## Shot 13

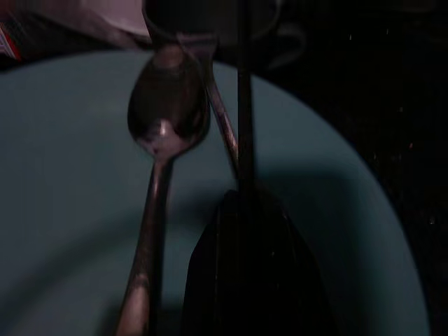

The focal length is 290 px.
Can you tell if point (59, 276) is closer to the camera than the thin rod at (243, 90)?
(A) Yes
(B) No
A
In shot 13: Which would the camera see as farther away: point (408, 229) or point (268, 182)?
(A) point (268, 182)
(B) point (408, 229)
B
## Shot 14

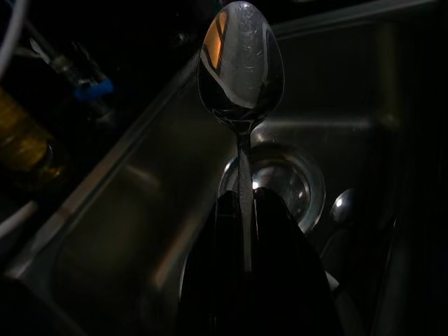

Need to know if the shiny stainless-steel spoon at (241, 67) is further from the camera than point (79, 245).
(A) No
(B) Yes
A
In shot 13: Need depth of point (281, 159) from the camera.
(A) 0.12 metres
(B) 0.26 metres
A
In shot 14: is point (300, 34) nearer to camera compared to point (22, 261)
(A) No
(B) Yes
A
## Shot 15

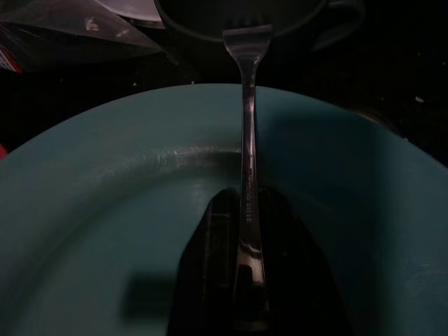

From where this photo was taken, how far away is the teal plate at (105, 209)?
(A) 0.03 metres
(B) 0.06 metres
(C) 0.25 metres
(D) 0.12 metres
D
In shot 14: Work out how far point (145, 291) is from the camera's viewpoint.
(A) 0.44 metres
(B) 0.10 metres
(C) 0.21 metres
A
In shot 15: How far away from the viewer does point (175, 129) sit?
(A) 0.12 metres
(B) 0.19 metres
A
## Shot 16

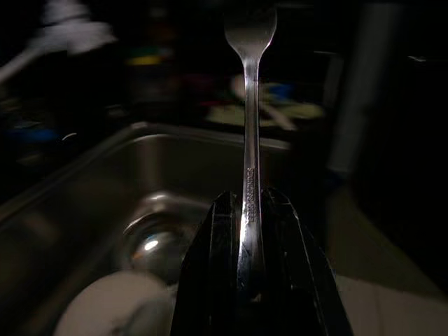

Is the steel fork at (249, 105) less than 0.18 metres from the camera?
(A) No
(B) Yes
B
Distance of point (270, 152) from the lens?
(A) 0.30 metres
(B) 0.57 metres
B
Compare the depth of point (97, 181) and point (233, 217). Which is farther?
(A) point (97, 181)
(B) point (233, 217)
A
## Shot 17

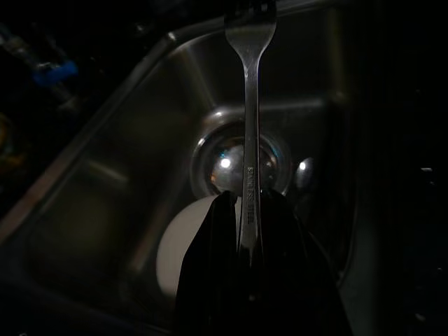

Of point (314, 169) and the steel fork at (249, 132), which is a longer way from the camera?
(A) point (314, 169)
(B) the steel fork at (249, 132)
A
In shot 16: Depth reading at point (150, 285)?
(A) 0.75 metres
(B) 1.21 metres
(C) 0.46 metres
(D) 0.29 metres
C
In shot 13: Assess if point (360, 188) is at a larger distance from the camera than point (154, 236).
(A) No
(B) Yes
B
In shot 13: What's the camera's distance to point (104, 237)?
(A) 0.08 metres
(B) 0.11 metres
B
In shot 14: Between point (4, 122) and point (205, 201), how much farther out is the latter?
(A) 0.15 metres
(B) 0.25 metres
A
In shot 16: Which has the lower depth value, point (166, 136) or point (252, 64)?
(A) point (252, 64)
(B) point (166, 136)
A
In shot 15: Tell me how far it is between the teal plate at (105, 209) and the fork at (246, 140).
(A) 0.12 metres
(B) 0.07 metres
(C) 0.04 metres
B
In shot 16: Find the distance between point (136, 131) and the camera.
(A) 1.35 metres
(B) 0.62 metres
B
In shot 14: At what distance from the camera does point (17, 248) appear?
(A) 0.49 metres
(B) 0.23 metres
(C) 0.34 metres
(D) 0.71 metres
C
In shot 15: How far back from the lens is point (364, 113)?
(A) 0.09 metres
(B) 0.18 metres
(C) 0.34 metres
B
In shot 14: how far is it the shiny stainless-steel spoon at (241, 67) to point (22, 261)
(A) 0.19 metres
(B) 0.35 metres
B
